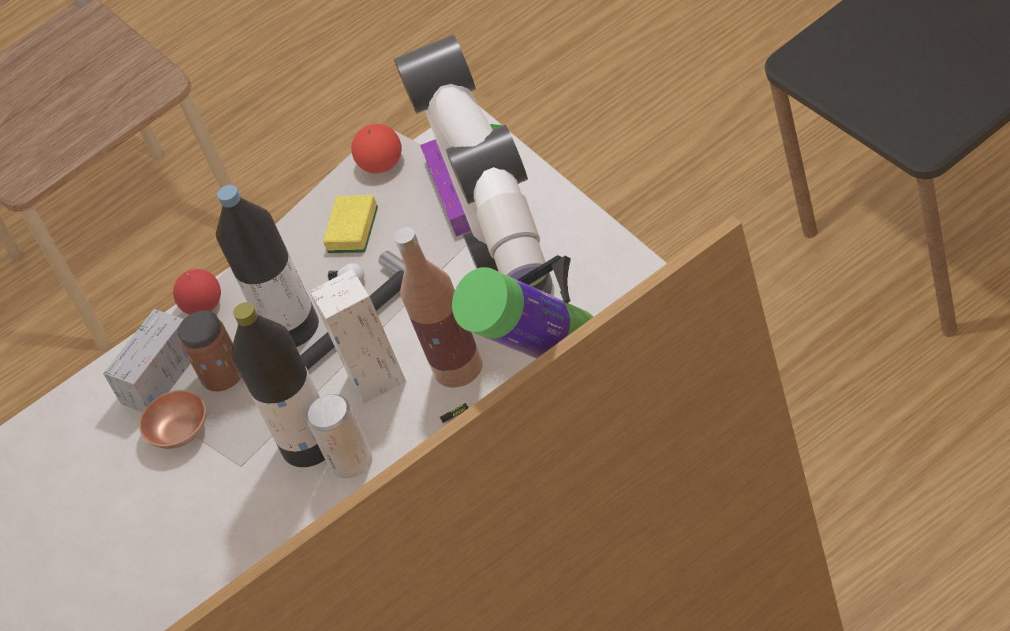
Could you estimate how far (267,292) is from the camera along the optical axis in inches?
144.72

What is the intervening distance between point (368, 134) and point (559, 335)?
73.9cm

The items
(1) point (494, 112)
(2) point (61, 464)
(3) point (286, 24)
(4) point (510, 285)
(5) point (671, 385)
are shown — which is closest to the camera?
(4) point (510, 285)

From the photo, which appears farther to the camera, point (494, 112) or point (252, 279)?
point (494, 112)

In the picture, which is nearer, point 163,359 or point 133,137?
point 163,359

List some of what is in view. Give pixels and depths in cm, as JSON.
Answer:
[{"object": "bowl", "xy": [173, 419], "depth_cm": 373.4}, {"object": "sponge", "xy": [350, 224], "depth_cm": 387.5}]

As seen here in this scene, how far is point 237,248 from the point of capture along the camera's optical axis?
3604 mm

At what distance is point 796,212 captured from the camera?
15.830 feet

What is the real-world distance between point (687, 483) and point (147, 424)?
0.819 m

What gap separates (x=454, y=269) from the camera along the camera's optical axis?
3.802 metres

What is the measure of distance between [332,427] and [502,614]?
366 mm

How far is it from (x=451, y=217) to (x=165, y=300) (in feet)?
4.655

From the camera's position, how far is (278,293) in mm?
3684

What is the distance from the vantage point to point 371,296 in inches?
148.38

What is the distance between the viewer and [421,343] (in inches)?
141.47

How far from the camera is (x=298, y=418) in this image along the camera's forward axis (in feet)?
11.601

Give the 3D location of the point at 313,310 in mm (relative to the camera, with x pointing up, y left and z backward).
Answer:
(8, 294, -3779)

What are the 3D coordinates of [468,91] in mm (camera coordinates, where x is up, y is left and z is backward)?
(317, 52, -3485)
